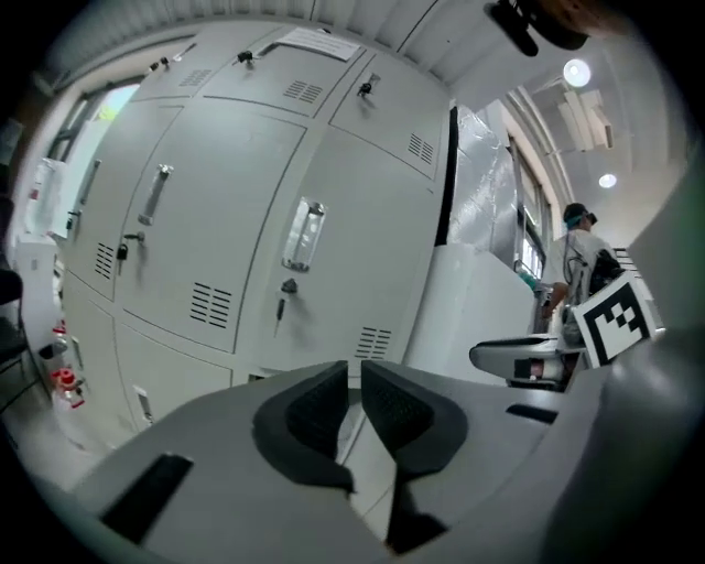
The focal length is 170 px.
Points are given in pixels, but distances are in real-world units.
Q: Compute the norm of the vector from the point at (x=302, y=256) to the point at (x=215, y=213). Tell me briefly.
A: approx 16.1 cm
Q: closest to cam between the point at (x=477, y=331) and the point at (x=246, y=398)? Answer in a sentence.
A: It's the point at (x=246, y=398).
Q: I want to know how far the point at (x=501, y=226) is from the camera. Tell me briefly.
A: About 48.0 cm from the camera.
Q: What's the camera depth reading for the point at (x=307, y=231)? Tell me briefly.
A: Close to 24.0 cm.
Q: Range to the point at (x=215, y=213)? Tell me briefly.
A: Roughly 20.8 cm.
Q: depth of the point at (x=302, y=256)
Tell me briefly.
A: Estimated at 24.0 cm.
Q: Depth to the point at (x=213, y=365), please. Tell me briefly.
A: 21.7 cm, roughly.
